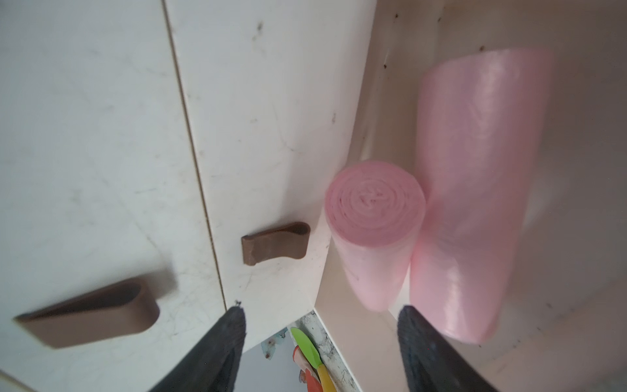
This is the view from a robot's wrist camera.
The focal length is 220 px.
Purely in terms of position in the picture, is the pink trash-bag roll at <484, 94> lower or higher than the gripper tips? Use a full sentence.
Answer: The pink trash-bag roll at <484, 94> is higher in the picture.
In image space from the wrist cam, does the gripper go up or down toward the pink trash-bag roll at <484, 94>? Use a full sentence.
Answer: In the wrist camera frame, the gripper points at the pink trash-bag roll at <484, 94> by going up.
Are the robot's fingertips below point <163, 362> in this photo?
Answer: No.
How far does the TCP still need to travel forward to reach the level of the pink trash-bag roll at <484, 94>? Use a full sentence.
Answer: The fingertips would come level with the pink trash-bag roll at <484, 94> after a forward move of 3.5cm.
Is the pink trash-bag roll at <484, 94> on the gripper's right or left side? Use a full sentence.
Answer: Relative to the end effector, the pink trash-bag roll at <484, 94> falls on the right.
